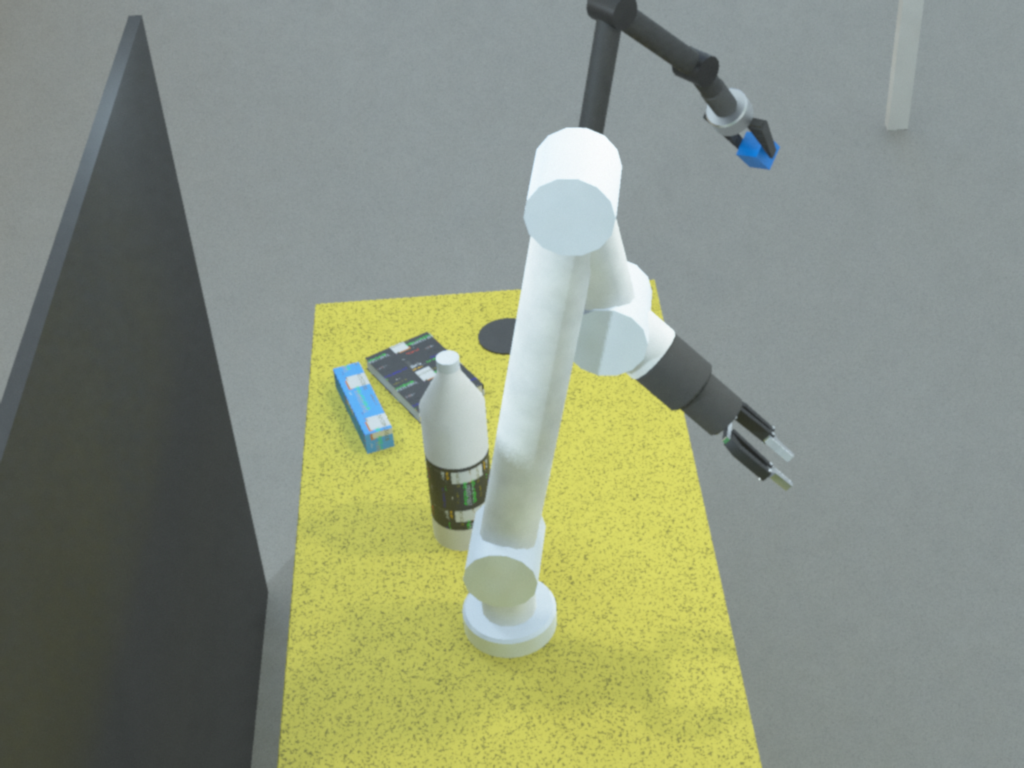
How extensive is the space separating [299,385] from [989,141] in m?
2.102

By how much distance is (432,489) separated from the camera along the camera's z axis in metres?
2.086

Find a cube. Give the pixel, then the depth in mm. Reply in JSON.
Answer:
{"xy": [755, 153], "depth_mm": 2646}

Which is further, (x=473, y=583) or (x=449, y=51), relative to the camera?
(x=449, y=51)

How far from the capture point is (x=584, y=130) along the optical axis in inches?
62.71

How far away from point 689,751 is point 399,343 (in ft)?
2.982

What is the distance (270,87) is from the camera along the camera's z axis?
187.89 inches

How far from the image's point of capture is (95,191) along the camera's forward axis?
6.352ft

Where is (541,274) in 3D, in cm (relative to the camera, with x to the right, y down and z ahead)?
(3.2, -11.7, 162.0)

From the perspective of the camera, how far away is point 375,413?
7.610 feet

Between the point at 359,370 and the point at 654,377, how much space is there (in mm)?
784

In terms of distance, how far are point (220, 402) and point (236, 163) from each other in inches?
73.54

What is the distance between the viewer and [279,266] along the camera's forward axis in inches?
156.96

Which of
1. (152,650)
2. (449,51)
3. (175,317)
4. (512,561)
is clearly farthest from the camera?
(449,51)

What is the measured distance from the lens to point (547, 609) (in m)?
1.994

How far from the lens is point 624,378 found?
2.417 meters

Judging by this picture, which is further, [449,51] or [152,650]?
[449,51]

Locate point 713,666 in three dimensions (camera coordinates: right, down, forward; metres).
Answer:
(0.259, 0.363, 1.949)
